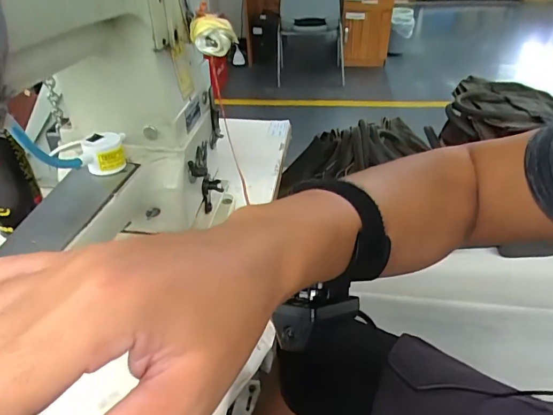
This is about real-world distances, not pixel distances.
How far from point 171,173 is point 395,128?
612 mm

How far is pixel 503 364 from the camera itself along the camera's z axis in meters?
0.79

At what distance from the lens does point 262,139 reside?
0.77 metres

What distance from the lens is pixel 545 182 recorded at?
27.6 centimetres

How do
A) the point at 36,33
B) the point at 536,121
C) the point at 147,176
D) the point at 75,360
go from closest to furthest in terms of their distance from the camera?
the point at 75,360
the point at 36,33
the point at 147,176
the point at 536,121

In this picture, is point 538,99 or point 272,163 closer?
point 272,163

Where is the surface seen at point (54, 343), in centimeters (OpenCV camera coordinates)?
(-6.9, 4.2, 12.8)

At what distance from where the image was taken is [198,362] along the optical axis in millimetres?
152

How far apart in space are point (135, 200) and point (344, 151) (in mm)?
447

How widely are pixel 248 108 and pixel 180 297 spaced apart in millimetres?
2647

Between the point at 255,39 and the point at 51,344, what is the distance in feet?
8.95

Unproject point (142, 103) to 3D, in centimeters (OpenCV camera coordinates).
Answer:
(-13.4, -10.4, 41.1)

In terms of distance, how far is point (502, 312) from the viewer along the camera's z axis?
0.74 meters

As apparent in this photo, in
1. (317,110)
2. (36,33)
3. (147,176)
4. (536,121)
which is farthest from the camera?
(317,110)

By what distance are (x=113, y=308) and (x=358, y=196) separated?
0.17 metres

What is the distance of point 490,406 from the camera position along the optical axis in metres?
0.48

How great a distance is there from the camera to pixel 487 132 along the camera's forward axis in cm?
70.8

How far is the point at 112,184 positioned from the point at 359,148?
1.614ft

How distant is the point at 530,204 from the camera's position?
1.009 feet

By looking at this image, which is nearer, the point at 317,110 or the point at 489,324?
the point at 489,324

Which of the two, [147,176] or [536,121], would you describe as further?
[536,121]

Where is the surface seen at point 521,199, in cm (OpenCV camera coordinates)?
(18.4, -0.6, 31.0)

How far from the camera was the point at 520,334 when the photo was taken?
0.76 m
